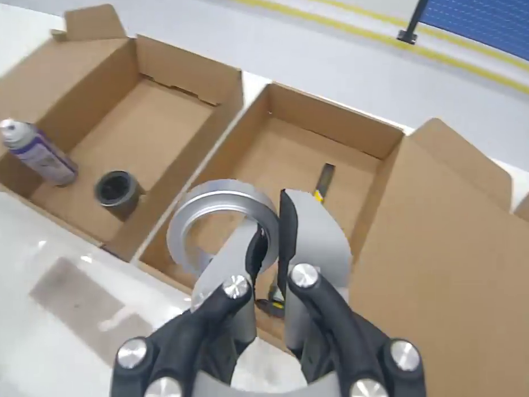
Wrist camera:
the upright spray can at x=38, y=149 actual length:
4.5 in
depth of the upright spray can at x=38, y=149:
12.9 in
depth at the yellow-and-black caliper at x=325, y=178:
15.9 in
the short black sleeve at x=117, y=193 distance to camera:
13.2 in
